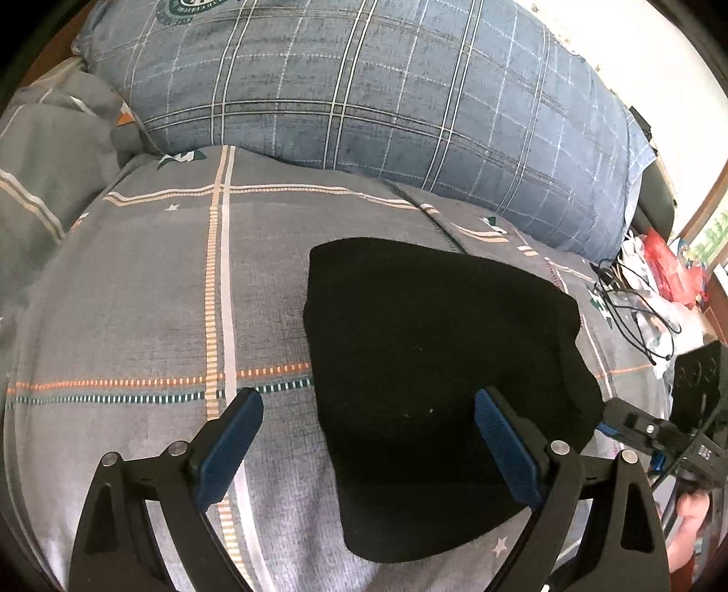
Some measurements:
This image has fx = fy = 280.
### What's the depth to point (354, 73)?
27.0 centimetres

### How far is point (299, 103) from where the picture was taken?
28.2 centimetres

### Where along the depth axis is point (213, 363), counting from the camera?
13.9 centimetres

